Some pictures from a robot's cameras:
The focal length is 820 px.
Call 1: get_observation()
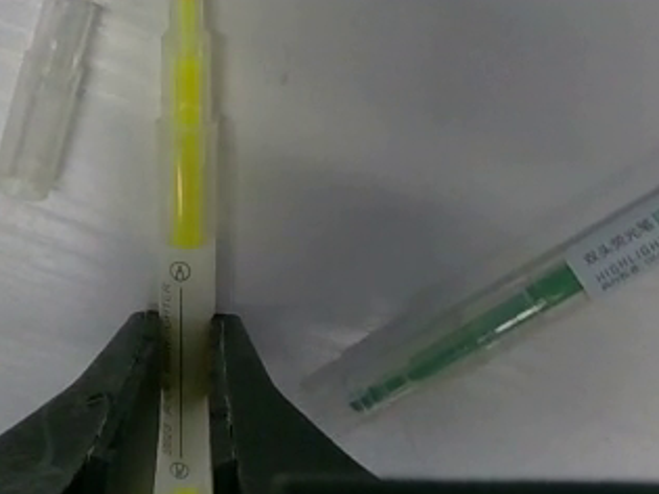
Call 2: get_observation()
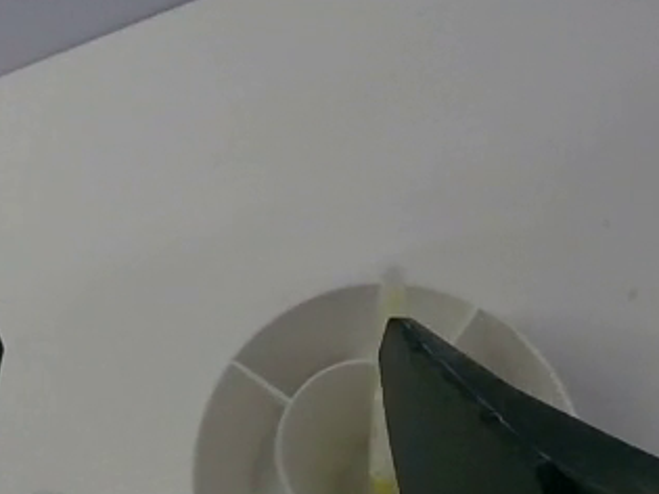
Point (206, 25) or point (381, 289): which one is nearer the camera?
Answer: point (381, 289)
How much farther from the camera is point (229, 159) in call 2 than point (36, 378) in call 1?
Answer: 14.3 in
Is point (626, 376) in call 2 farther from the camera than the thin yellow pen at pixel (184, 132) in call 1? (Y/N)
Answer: Y
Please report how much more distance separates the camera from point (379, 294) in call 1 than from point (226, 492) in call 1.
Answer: about 2.9 in
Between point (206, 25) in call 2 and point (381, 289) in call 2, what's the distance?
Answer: about 12.0 in
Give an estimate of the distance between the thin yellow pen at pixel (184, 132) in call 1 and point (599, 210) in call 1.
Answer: about 2.8 in
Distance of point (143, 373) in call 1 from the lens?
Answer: about 4.5 in
